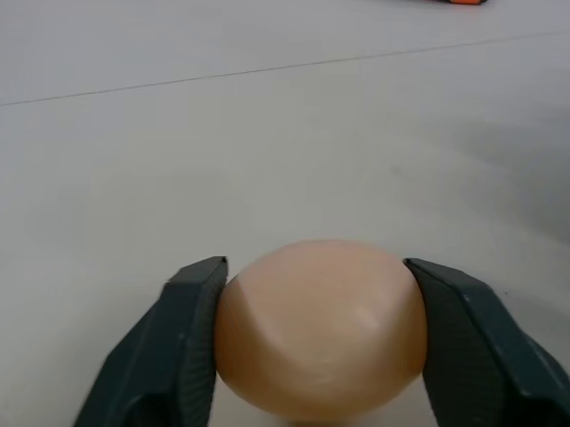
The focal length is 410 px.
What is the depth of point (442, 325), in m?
0.077
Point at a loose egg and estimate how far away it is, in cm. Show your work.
Position in the image: (319, 327)
Edge pixels: (215, 331), (426, 331)
Span in the image = 426 - 215 = 211 px
Actual span: about 4.3 cm
Distance from the camera = focal length * actual span / span in the image = 410 * 4.3 / 211 = 8.4 cm
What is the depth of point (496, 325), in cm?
6.6
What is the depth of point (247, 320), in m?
0.080
